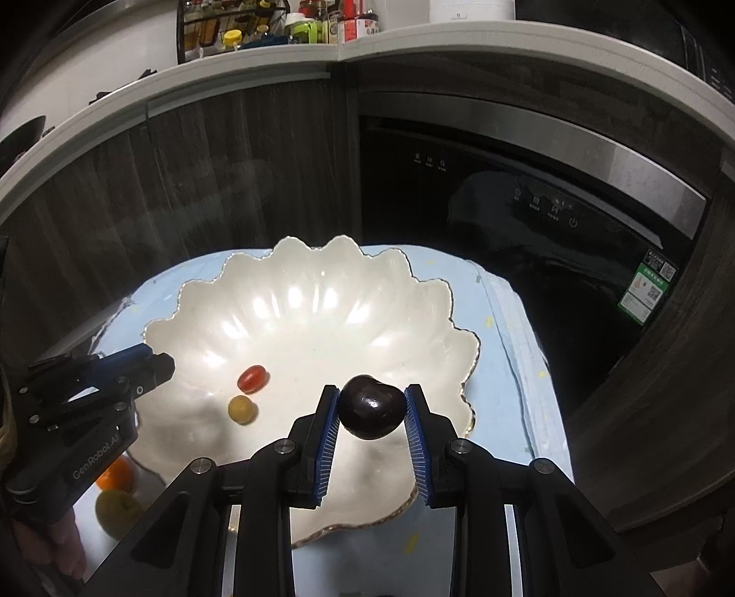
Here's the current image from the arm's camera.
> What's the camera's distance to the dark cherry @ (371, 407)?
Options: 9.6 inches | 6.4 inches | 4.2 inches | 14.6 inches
4.2 inches
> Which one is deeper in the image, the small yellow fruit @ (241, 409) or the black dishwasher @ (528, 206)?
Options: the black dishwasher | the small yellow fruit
the black dishwasher
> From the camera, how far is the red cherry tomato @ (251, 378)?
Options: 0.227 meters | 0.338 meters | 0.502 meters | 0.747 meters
0.227 meters
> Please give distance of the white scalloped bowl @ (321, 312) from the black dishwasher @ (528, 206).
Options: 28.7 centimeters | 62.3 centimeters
28.7 centimeters
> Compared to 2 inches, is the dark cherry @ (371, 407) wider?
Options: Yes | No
No
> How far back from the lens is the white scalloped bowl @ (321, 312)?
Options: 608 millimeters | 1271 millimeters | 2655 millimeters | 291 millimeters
291 millimeters
